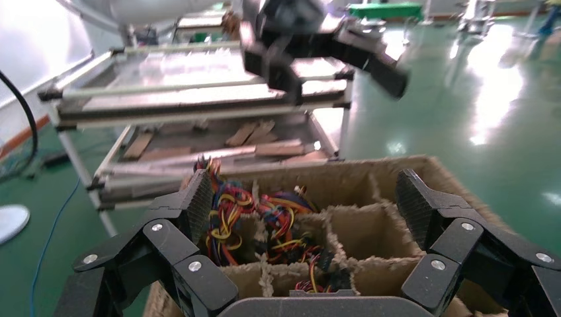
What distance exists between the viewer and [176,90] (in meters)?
1.033

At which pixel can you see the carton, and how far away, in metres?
[345, 218], 0.405 metres

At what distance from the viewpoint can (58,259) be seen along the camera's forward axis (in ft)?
5.274

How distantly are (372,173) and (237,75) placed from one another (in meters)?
0.906

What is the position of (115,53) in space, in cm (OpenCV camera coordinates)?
(-90.0, -58.6, 154.1)

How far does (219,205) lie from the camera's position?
14.14 inches

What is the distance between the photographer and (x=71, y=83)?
1086 millimetres

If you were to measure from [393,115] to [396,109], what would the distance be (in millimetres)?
141

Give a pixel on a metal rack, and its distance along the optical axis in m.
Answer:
(198,112), 1.064 m

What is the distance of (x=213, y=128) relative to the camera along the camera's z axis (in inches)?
67.00

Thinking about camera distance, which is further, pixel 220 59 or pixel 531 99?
pixel 531 99

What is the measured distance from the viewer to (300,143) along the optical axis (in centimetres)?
152.2

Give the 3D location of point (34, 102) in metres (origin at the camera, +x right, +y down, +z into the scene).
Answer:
(-2.535, -0.606, 2.922)

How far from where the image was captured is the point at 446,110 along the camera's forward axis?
304.1 cm

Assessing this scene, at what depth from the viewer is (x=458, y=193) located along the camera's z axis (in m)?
0.406

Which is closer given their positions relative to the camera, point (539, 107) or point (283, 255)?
point (283, 255)

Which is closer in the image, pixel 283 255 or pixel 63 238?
pixel 283 255

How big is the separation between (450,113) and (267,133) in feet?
7.571

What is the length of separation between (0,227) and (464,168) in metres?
3.192
